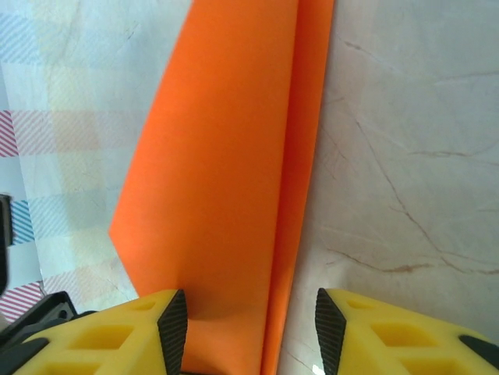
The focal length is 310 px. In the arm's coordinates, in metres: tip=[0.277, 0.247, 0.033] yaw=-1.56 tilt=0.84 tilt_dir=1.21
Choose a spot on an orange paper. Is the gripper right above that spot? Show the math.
Orange paper: at (207, 223)
Spot straight below the gripper: (274, 291)
Gap right in the picture ≈ -0.013 m
Gap up in the picture ≈ 0.024 m
Picture right, in the arm's axes = (cos(yaw), sin(yaw)) = (cos(-1.56), sin(-1.56)) = (0.011, -1.000)
Picture up, in the arm's axes = (-sin(yaw), cos(yaw)) = (1.000, 0.011)
Move = gap right × picture right + gap up × picture up = -0.013 × (0.011, -1.000) + 0.024 × (1.000, 0.011) = (0.024, 0.013) m
New position = tip + move = (0.277, 0.247) + (0.024, 0.013) = (0.301, 0.260) m
Distance to move = √(0.024² + 0.013²) = 0.027 m
Lined up (within 0.02 m)? 0.027 ≥ 0.02, so no
